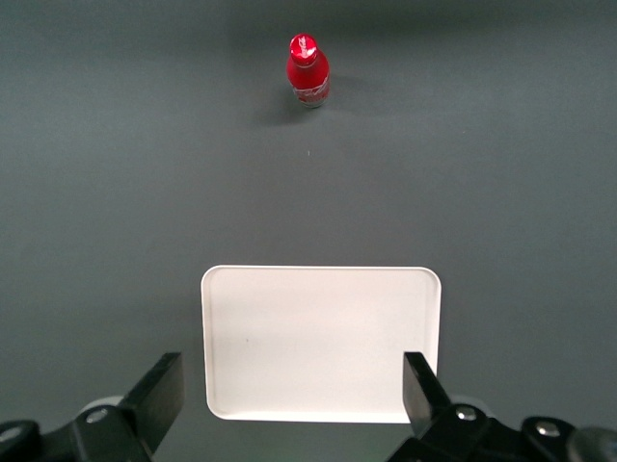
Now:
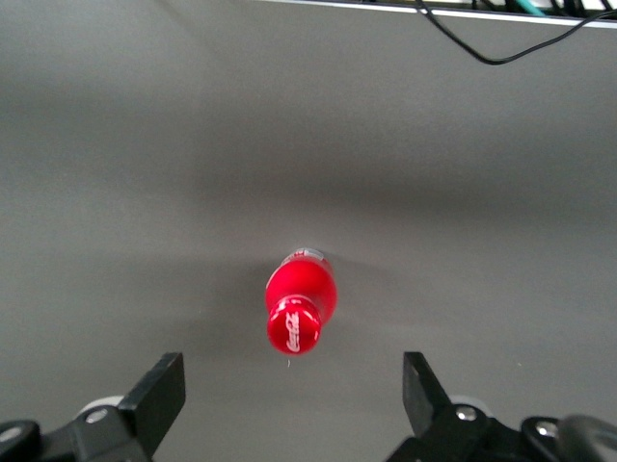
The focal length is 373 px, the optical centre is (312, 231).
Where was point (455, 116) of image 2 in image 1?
out of view
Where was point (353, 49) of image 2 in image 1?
out of view
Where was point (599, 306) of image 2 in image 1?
[513, 85]
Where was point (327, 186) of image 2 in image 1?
[315, 26]
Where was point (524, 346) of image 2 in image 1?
[464, 120]
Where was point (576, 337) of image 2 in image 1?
[499, 109]
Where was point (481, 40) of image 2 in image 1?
out of view
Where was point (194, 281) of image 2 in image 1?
[235, 106]
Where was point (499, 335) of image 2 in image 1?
[446, 115]
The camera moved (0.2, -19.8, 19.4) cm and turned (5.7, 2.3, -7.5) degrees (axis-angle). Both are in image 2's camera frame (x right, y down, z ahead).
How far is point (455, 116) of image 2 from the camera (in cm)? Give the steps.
In image 1: out of view, so can't triangulate
Depth ≈ 36.8 cm
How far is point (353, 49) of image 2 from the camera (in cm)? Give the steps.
In image 1: out of view, so can't triangulate
Depth ≈ 36.5 cm
